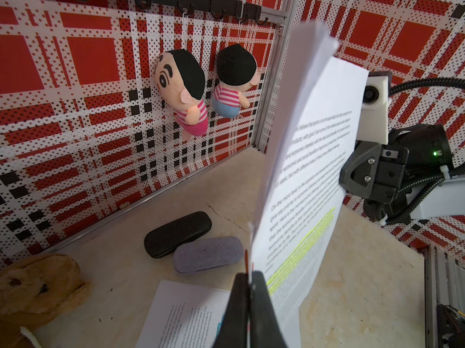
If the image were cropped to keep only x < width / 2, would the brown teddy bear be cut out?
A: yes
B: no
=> B
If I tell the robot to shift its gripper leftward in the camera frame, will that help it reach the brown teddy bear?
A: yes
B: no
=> A
